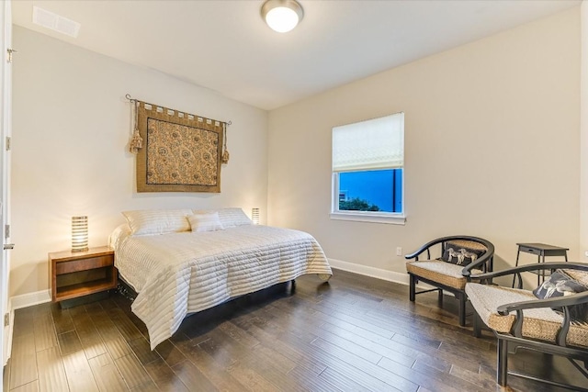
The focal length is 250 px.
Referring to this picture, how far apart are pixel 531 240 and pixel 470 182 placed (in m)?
0.78

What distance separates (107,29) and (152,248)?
7.62 feet

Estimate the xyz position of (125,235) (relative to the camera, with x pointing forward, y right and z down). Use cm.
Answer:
(286, -192, 45)

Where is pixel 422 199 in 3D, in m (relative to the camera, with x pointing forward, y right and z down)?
(3.19, 1.63, 0.05)

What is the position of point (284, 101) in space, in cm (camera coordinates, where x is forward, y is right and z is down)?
(461, -18, -174)

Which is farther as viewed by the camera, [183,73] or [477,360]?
[183,73]

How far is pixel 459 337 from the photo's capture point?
6.82ft

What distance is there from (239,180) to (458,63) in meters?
3.61

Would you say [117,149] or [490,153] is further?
[117,149]

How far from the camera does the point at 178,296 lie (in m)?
1.94

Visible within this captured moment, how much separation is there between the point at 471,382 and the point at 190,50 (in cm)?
400

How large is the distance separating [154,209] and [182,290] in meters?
1.85

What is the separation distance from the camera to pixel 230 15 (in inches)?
93.8

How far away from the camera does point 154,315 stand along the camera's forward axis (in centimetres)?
194

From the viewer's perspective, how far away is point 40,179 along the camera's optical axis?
2695mm

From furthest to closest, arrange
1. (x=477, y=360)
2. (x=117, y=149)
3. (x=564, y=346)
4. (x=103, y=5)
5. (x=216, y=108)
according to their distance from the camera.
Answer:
(x=216, y=108)
(x=117, y=149)
(x=103, y=5)
(x=477, y=360)
(x=564, y=346)

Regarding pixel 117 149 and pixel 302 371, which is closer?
pixel 302 371

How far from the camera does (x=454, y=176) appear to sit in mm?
2941

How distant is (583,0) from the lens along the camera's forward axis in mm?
2197

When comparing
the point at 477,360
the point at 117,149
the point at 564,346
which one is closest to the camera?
the point at 564,346

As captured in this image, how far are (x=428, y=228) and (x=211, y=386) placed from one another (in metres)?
2.81

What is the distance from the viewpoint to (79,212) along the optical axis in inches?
116

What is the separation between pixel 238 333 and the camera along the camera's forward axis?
7.00ft
